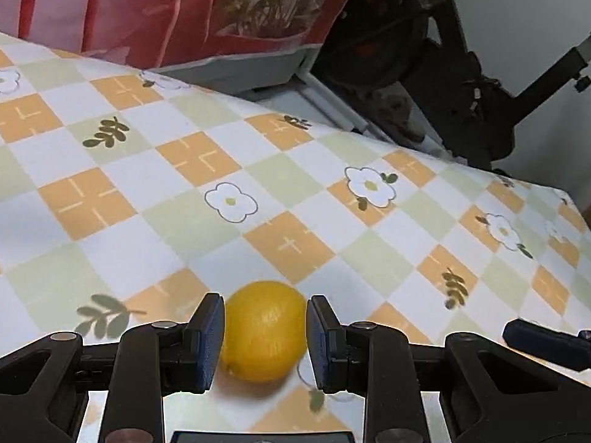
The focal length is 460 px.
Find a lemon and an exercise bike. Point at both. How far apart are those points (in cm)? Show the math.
Lemon: pixel (264, 343), depth ≈ 24.0 cm
Exercise bike: pixel (380, 43), depth ≈ 132.0 cm
Offset in the image plane ≈ 65.4 cm
Depth offset = 132.0 − 24.0 = 108.0 cm
Straight-line distance = √(offset in the image plane² + depth offset²) = √(65.4² + 108.0²) = 126.3 cm
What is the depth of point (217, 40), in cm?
103.3
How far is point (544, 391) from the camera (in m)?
0.069
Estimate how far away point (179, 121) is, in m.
0.416
